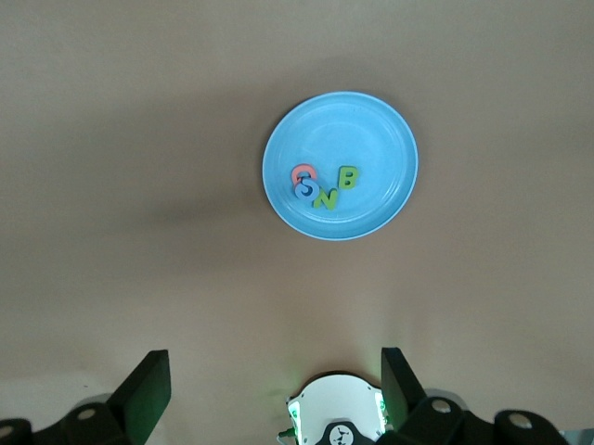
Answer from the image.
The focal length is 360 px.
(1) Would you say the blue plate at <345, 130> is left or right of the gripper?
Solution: Right, no doubt.
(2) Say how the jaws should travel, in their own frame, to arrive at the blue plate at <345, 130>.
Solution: Move 7.3 cm right, 14.4 cm up and 30.7 cm forward.
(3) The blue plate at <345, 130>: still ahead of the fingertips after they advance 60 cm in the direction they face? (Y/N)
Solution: N
